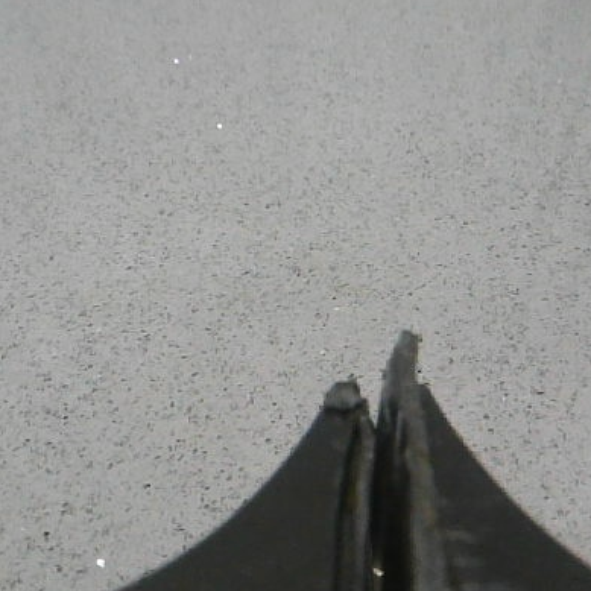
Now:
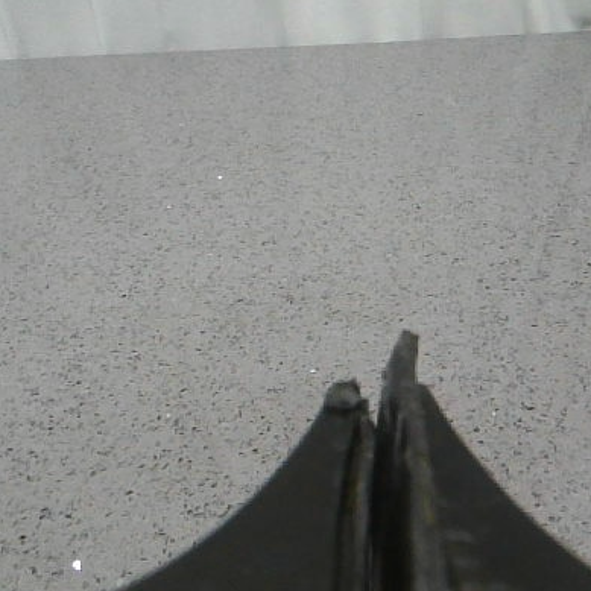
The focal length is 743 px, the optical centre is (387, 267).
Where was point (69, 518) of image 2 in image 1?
[90, 514]
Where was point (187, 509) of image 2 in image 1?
[204, 504]
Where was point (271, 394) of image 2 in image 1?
[281, 378]
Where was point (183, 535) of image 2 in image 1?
[201, 531]
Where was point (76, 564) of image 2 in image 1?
[100, 561]
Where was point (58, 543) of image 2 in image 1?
[81, 539]
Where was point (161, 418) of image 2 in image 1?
[174, 405]
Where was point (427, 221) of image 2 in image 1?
[436, 176]
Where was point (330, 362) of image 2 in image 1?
[339, 342]
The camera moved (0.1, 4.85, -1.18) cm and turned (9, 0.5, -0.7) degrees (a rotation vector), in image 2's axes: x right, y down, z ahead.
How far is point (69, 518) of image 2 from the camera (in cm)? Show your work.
In image 1: (90, 514)
Lens distortion: small
With the camera's turn undone = (90, 514) rotated by (-9, -0.5, 0.7) degrees = (58, 649)
Shift in y = 649 - 518 = 131 px
Pixels from centre = 649 - 267 = 382 px
Depth = (focal length * move down - pixels from centre * move ahead) / shift = (743 * 4.85 - 382 * (-1.18)) / 131 = (3603.55 - (-450.76)) / 131 = 4054.31 / 131 = 30.9 cm
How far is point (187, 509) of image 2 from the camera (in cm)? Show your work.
In image 1: (204, 504)
Lens distortion: small
With the camera's turn undone = (204, 504) rotated by (-9, -0.5, 0.7) degrees = (181, 639)
Shift in y = 639 - 509 = 130 px
Pixels from centre = 639 - 267 = 372 px
Depth = (focal length * move down - pixels from centre * move ahead) / shift = (743 * 4.85 - 372 * (-1.18)) / 130 = (3603.55 - (-438.96)) / 130 = 4042.51 / 130 = 31.1 cm
